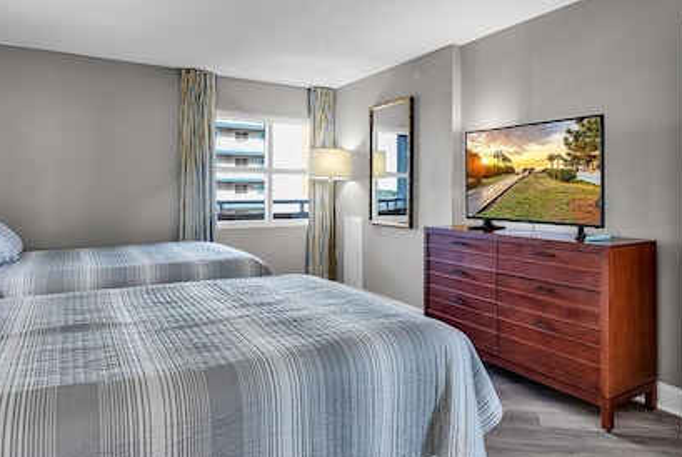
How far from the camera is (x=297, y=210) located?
609 cm

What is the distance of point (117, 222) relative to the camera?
5164 millimetres

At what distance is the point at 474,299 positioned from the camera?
330cm

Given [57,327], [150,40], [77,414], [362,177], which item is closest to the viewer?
[77,414]

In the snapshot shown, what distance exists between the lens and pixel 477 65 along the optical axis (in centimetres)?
393

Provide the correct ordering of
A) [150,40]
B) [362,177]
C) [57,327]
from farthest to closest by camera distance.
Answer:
[362,177]
[150,40]
[57,327]

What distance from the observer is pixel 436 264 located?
3670 mm

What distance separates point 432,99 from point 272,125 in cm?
221

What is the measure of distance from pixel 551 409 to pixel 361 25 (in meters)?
2.93

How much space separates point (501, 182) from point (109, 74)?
389 cm

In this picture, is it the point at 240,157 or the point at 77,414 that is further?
the point at 240,157

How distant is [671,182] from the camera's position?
8.37 ft

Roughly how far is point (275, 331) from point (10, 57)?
4260 millimetres

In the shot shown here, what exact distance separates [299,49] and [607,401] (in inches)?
141

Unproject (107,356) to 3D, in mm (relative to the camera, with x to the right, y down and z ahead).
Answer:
(-718, 393, 1701)

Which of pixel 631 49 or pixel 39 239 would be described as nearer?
pixel 631 49

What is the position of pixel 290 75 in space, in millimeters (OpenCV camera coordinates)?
(-518, -1663, 5373)

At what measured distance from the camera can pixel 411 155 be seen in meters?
4.64

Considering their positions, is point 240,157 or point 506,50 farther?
point 240,157

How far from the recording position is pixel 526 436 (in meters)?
2.48

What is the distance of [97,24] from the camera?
3920 millimetres

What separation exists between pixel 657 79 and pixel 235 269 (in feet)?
10.1

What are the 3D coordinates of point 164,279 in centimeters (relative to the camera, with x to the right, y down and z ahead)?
(-121, 34, 371)
